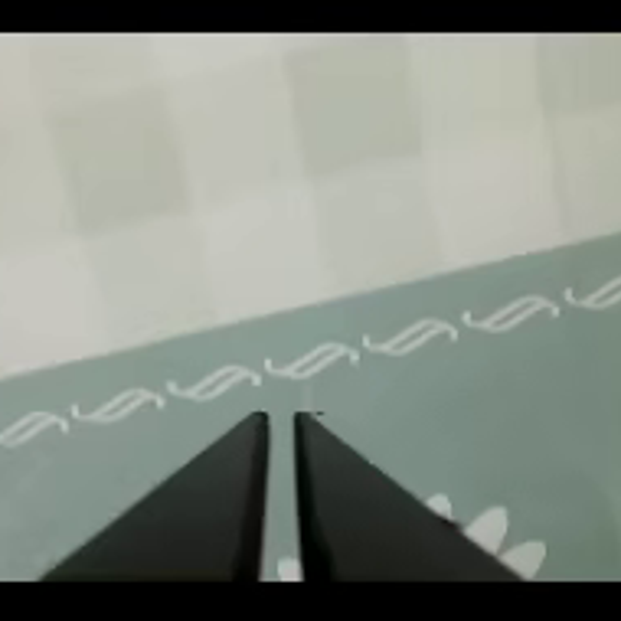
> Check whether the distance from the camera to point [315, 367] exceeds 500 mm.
Nope
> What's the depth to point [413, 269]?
~267 mm
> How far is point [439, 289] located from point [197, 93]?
~103 mm
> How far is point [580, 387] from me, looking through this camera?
~277 mm
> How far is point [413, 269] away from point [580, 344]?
~64 mm
